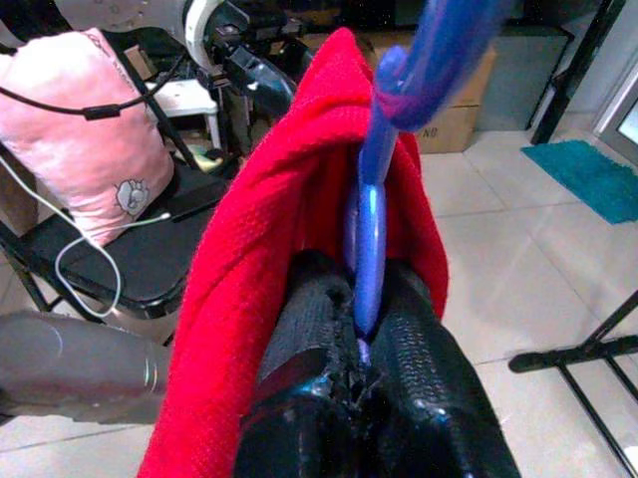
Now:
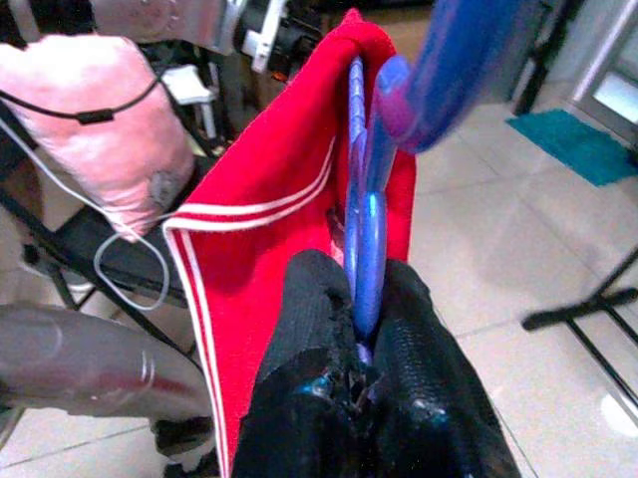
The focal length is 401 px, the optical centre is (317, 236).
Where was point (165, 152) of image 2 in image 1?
[136, 162]
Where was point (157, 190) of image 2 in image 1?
[124, 199]
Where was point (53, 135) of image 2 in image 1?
[18, 140]
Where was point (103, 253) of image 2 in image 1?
[64, 257]
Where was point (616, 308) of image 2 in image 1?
[615, 356]
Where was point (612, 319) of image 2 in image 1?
[611, 368]
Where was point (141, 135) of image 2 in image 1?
[109, 144]
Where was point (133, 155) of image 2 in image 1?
[99, 163]
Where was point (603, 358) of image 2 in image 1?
[595, 413]
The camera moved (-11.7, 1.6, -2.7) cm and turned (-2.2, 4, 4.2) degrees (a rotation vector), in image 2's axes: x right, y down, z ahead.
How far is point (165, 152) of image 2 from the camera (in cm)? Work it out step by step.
Same point in image 1: (136, 162)
Lens distortion: small
Corrected for the turn = (136, 162) rotated by (2.2, -4, -4.2) degrees = (94, 158)
Disparity in x = 94 - 165 = -71 px
Pixels from centre = 94 - 317 = -223 px
Depth = (focal length * move right - pixels from centre * move ahead) / disparity = (401 * (-11.7) - (-223) * (-2.7)) / (-71) = (-4691.7 - 602.1) / (-71) = -5293.8 / (-71) = 74.6 cm
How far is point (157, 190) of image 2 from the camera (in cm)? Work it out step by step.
Same point in image 1: (124, 199)
Lens distortion: small
Corrected for the turn = (124, 199) rotated by (2.2, -4, -4.2) degrees = (85, 198)
Disparity in x = 85 - 157 = -72 px
Pixels from centre = 85 - 317 = -232 px
Depth = (focal length * move right - pixels from centre * move ahead) / disparity = (401 * (-11.7) - (-232) * (-2.7)) / (-72) = (-4691.7 - 626.4) / (-72) = -5318.1 / (-72) = 73.9 cm
